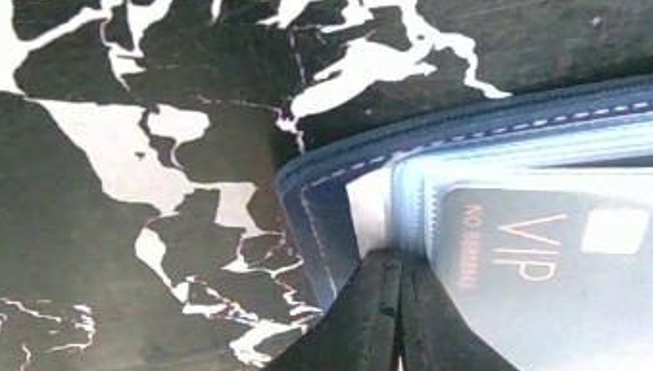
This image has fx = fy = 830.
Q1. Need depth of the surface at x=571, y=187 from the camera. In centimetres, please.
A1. About 12.7 cm from the camera.

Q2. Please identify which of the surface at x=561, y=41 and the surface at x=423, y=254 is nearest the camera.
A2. The surface at x=561, y=41 is closer.

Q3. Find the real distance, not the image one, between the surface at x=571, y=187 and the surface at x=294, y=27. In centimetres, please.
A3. My estimate is 5.5 cm.

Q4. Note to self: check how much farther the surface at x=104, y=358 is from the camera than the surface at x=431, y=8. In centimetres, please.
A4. About 7.3 cm further away.

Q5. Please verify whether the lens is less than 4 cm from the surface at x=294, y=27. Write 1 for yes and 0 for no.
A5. 0

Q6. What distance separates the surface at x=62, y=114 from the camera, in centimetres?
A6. I'd estimate 10.1 cm.

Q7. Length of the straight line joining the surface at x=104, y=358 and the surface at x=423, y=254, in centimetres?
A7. It's about 7.2 cm.

